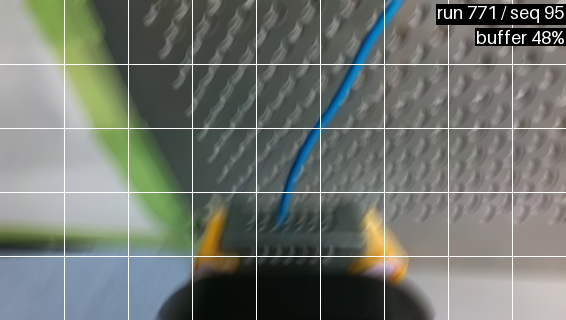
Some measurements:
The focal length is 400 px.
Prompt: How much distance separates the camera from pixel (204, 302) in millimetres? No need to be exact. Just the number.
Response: 98

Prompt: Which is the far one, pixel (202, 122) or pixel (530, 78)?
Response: pixel (202, 122)

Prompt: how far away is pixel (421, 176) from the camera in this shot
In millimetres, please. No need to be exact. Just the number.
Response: 264

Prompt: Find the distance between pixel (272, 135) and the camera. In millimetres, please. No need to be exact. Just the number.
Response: 268

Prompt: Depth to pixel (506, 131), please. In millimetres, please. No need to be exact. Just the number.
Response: 227

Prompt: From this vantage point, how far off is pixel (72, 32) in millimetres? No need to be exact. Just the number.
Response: 249

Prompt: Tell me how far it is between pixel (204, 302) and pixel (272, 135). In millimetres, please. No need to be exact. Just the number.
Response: 179

